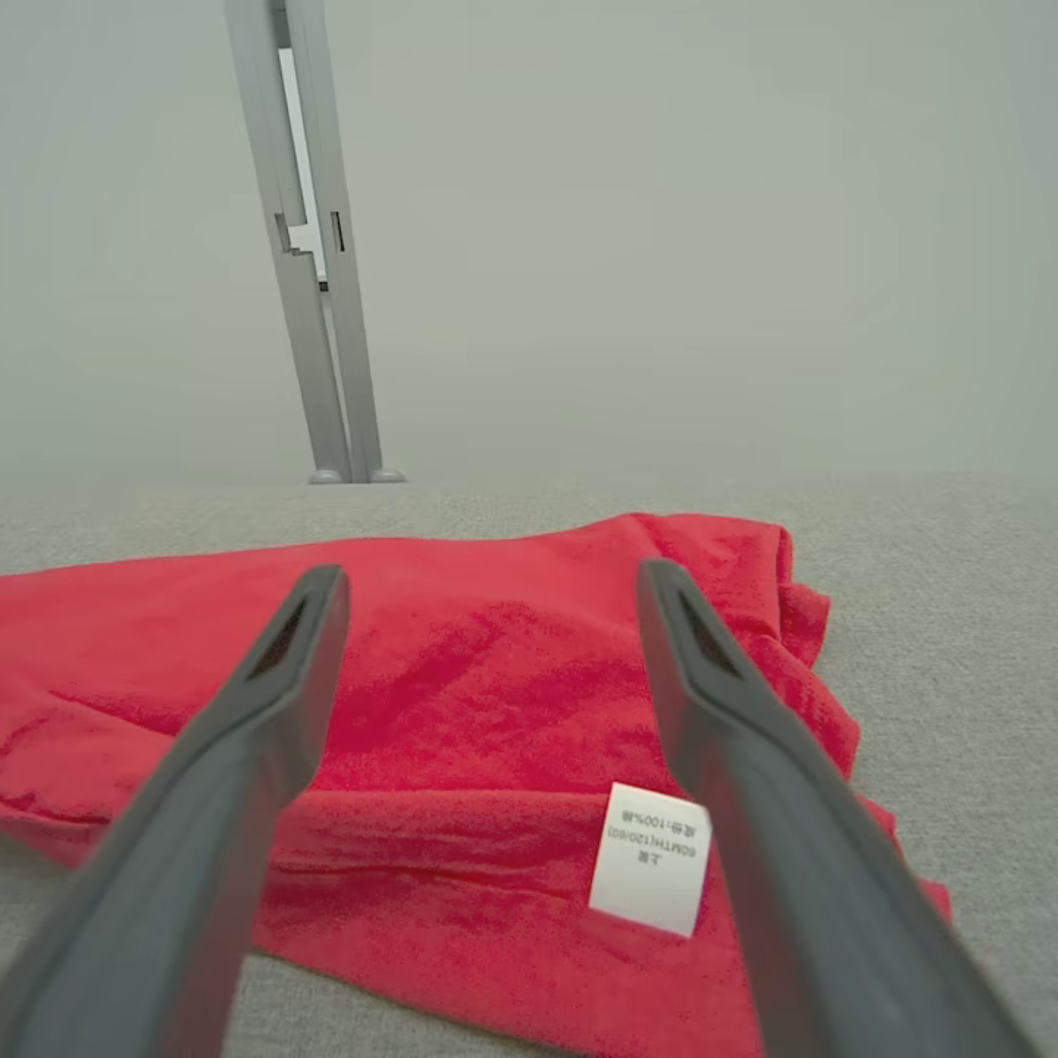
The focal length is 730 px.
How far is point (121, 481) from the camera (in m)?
0.838
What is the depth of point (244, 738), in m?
0.078
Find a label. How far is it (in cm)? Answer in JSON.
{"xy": [651, 860], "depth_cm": 18.4}
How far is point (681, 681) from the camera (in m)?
0.085
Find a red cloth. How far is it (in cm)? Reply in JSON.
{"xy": [468, 691], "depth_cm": 23.7}
